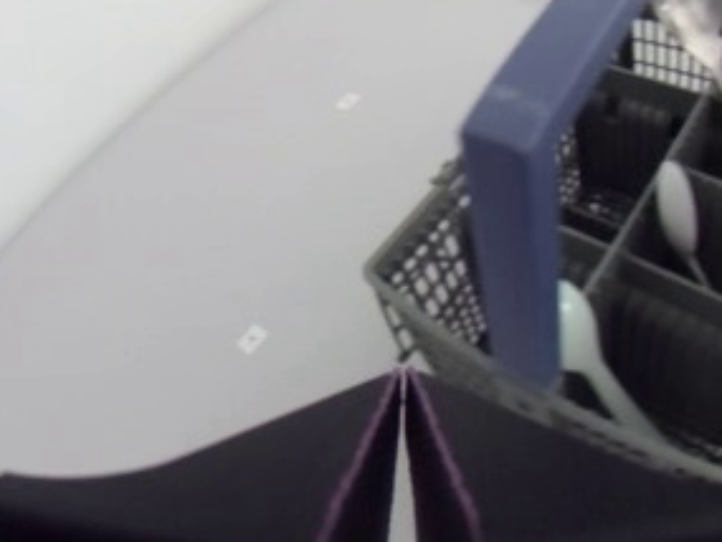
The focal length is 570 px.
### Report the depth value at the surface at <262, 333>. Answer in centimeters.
36.4 centimeters

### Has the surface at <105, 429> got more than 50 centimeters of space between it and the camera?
no

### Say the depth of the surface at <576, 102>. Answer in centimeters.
10.1 centimeters

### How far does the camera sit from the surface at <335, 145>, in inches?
17.9 inches

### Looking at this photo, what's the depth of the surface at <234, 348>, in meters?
0.365 meters

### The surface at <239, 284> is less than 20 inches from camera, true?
yes

